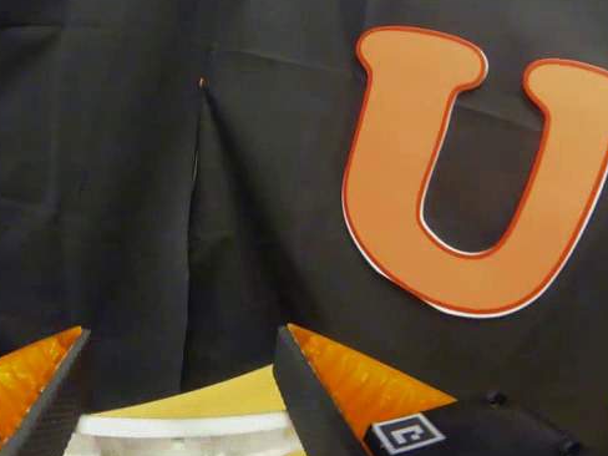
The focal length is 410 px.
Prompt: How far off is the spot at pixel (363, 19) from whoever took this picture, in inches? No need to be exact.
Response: 16 in

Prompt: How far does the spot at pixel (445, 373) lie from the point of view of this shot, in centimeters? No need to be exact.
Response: 41 cm

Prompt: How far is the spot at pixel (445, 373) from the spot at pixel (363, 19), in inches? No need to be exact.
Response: 18 in

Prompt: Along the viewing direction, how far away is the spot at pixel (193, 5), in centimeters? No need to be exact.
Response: 48 cm

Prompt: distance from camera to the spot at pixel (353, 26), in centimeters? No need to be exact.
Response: 42 cm

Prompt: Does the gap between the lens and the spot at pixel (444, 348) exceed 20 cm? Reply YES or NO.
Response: YES

